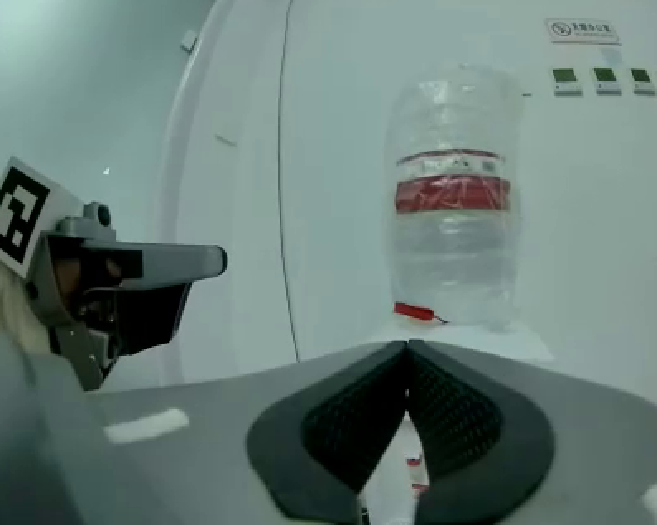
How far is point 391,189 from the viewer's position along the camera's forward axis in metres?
0.455

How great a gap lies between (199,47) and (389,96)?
0.740 m

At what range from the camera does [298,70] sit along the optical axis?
0.796 meters

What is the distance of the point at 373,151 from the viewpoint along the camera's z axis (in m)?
0.652

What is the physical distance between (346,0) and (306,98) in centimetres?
50.7

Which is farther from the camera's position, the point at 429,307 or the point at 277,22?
the point at 277,22

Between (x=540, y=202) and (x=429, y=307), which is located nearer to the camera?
(x=429, y=307)

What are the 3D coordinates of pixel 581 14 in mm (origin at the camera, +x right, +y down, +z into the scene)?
(758, -797, 271)

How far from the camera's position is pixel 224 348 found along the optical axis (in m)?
0.918

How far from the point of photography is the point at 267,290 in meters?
0.845

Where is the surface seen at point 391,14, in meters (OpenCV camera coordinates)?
(0.159, -0.880, 0.611)

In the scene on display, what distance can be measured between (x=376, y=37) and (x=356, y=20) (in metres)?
0.149

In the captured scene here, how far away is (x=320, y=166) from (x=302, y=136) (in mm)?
140

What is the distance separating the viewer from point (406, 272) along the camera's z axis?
1.401 ft

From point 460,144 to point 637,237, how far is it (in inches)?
22.09

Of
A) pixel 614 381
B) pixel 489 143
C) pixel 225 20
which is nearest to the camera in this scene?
pixel 489 143

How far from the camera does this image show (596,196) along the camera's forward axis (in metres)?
0.364

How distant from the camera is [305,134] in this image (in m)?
0.770

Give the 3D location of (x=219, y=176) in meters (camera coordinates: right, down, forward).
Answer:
(-0.406, -0.292, 0.884)

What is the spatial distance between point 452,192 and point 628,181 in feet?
1.812

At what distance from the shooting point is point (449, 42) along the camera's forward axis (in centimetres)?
52.0

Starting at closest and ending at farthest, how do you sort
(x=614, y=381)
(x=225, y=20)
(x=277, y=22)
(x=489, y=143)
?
(x=489, y=143) < (x=614, y=381) < (x=225, y=20) < (x=277, y=22)

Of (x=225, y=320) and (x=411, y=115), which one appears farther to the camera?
(x=225, y=320)
